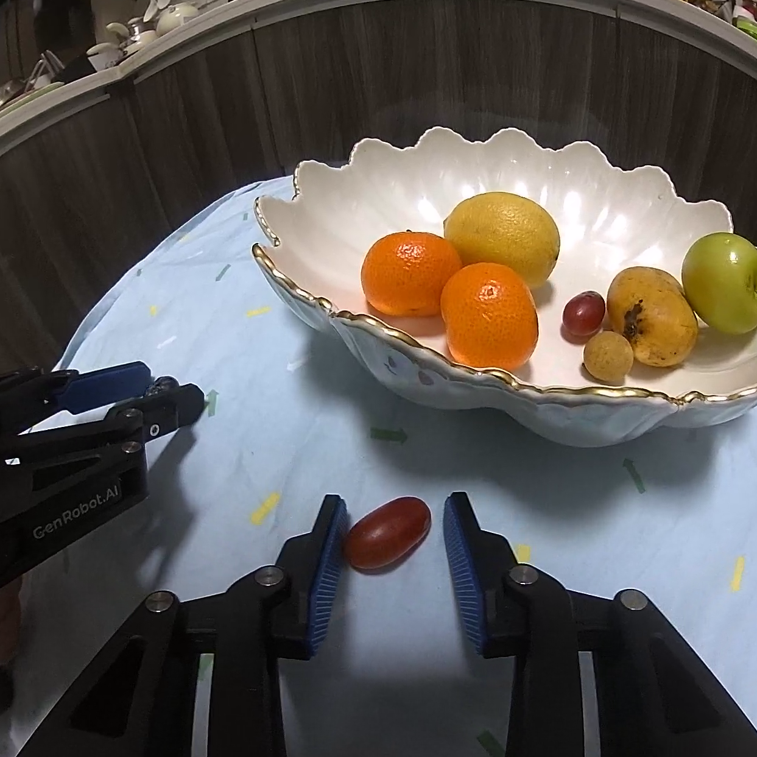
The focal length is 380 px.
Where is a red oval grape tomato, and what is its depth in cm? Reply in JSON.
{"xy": [387, 533], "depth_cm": 11.0}
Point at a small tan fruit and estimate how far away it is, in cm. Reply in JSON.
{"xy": [606, 357], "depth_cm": 13.5}
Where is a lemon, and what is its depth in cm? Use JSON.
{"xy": [502, 237], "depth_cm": 15.2}
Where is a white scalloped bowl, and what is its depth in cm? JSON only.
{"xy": [517, 383], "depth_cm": 8.6}
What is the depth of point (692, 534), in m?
0.104
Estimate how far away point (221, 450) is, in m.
0.147
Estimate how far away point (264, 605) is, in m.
0.068
